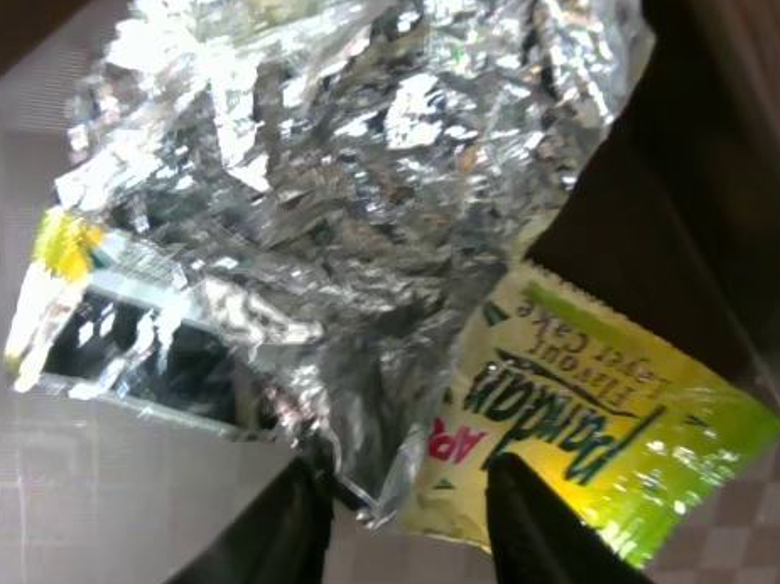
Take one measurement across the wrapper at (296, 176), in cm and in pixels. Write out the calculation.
True span ≈ 6.4 cm
Edges: (79, 96), (514, 258)
Span in the image = √((514 - 79)² + (258 - 96)²) = 464 px
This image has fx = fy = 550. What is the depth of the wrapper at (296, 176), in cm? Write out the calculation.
Depth = focal length × true span / span in the image = 550 × 6.4 / 464 = 7.6 cm
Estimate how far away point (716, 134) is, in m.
0.106
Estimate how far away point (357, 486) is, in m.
0.083
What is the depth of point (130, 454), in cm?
10.4
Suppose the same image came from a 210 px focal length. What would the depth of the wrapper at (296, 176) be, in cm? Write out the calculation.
Depth = focal length × true span / span in the image = 210 × 6.4 / 464 = 2.9 cm
